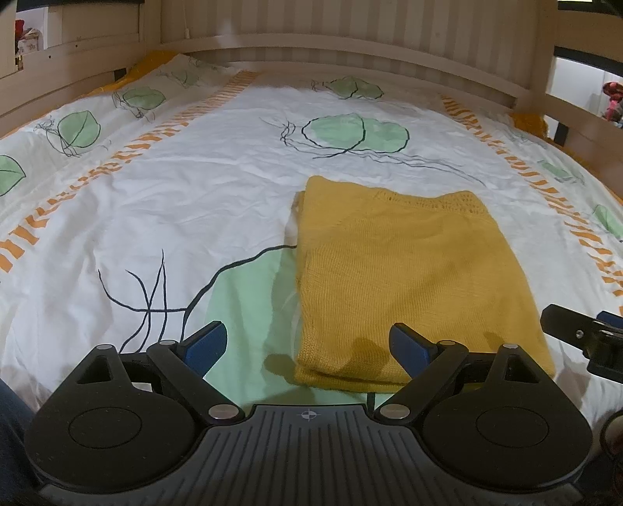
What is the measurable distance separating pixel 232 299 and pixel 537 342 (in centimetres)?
22.5

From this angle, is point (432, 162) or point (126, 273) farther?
point (432, 162)

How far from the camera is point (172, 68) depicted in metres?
0.818

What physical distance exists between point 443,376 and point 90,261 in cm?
27.0

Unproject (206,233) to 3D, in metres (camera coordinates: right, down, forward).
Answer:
(-0.093, -0.024, 0.255)

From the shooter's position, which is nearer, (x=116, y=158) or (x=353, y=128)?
(x=116, y=158)

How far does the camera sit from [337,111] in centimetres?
67.4

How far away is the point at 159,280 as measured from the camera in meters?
0.206

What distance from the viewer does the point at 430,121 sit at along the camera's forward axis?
708mm

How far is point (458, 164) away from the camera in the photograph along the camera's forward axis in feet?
1.512

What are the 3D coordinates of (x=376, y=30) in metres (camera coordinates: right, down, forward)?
(0.295, -0.985, 0.927)

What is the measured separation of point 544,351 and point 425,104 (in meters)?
1.004

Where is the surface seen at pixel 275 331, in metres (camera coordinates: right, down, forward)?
(-0.021, 0.046, 0.182)

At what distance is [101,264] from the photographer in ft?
0.691

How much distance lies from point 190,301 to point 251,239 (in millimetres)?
85

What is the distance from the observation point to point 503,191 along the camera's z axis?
39.7 cm

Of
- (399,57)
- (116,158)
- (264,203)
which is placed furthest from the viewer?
(399,57)

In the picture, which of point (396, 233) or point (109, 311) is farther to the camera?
point (396, 233)

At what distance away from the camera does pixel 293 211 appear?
0.298m

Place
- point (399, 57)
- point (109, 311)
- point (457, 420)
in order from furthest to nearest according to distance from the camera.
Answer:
1. point (399, 57)
2. point (109, 311)
3. point (457, 420)

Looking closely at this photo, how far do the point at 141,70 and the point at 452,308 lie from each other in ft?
3.932

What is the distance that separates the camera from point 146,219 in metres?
0.263

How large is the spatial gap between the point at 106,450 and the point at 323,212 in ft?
0.775
